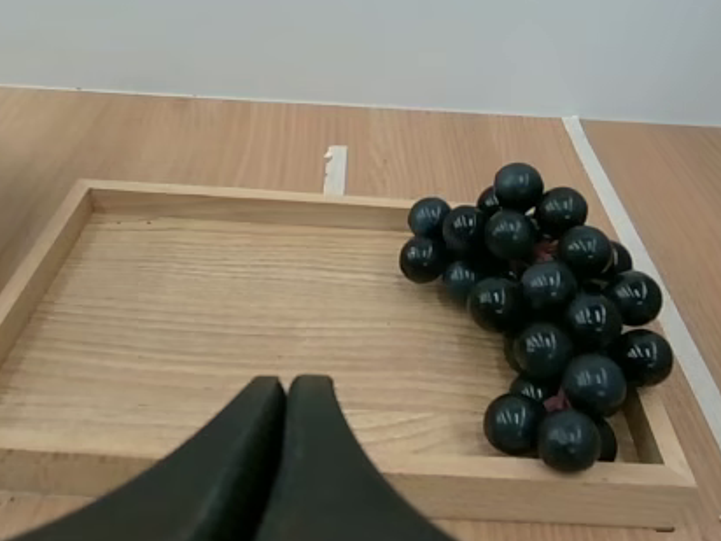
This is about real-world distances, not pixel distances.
What's the distance between pixel (524,454) and pixel (573,41)?
About 310 mm apart.
If you measured straight from pixel (300,207) to pixel (118,233) with a ruler, what would you get?
Estimated: 91 mm.
In this image, which is closer: pixel (573,41) or pixel (118,233)?
Looks like pixel (118,233).
camera distance: pixel (487,174) less than pixel (300,207)? (Y/N)
N.
How far from the camera would you say pixel (697,212) is?
About 393 mm.
Less than 330 mm between the lens and pixel (524,454)? (Y/N)
Y.
